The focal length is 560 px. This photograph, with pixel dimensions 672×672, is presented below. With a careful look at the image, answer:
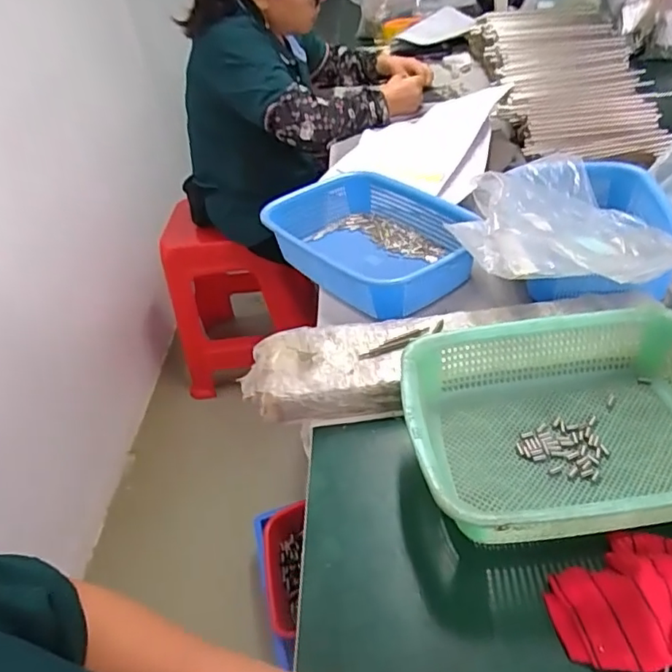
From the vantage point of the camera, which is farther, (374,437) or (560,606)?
(374,437)

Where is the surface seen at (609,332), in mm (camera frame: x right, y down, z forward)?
(274, -3, 539)

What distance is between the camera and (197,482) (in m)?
1.640

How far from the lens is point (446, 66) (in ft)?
4.766

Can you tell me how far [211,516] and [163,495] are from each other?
0.476 ft

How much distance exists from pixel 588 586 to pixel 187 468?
1417 mm

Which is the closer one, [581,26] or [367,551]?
[367,551]

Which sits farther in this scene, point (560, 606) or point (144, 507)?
point (144, 507)

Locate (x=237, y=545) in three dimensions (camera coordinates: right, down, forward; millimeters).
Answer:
(-275, 599, 1596)

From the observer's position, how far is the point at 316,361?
591 millimetres

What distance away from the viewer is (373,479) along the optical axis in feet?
1.682

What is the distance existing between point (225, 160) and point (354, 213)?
18.39 inches

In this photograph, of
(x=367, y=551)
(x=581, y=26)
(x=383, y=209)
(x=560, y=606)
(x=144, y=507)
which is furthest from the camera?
(x=144, y=507)

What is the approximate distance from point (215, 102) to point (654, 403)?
0.961m

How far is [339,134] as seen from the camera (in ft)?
3.730

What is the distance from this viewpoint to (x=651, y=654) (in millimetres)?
343

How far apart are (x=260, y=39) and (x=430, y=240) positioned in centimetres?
57.5

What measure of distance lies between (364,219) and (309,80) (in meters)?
0.702

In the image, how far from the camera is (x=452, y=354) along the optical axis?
0.540 metres

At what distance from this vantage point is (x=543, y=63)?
108.8 cm

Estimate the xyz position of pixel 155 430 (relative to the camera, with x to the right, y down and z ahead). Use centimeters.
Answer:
(-51.0, 27.4, 164.8)

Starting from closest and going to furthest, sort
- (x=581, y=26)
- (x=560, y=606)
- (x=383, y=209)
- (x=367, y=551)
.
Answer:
1. (x=560, y=606)
2. (x=367, y=551)
3. (x=383, y=209)
4. (x=581, y=26)

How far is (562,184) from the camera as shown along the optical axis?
0.801 meters
